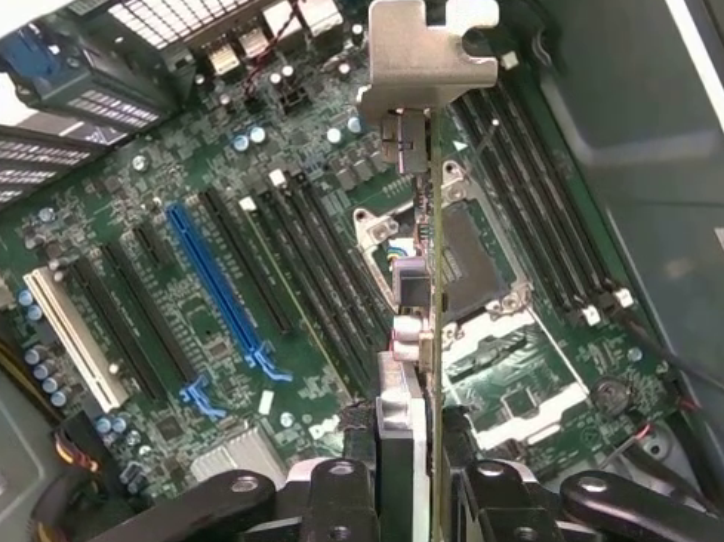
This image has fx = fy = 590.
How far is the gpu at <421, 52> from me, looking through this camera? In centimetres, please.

approximately 11.1 centimetres

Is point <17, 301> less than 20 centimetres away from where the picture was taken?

no

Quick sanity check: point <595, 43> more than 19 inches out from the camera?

no

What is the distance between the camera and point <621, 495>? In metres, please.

approximately 0.100 metres

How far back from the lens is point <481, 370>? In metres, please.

approximately 0.335 metres

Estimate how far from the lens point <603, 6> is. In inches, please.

approximately 8.7 inches

